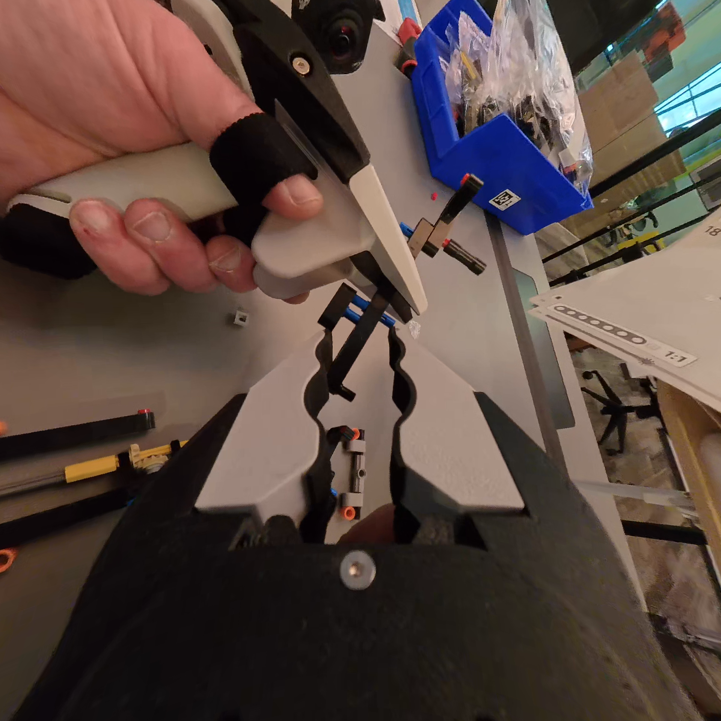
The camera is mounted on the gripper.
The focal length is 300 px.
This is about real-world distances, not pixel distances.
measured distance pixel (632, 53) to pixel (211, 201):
363 centimeters
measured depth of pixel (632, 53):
220 centimeters
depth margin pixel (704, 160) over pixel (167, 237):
347 centimeters
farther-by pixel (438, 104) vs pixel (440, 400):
29 centimeters
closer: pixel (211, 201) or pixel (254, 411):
Pixel (254, 411)
